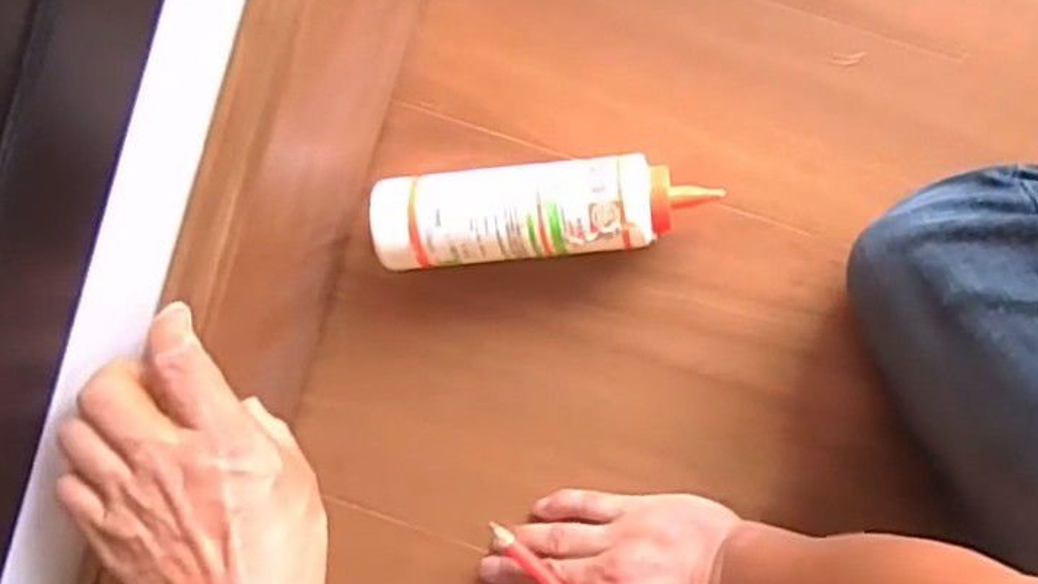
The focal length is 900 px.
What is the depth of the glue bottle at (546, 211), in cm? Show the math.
Endpoints: (369, 226), (723, 193)
Physical size ≈ 22.6 cm
Apparent size = √((723 - 369)² + (226 - 193)²) = 356 px
Depth = focal length · physical size / apparent size = 900 · 22.6 / 356 = 57.1 cm
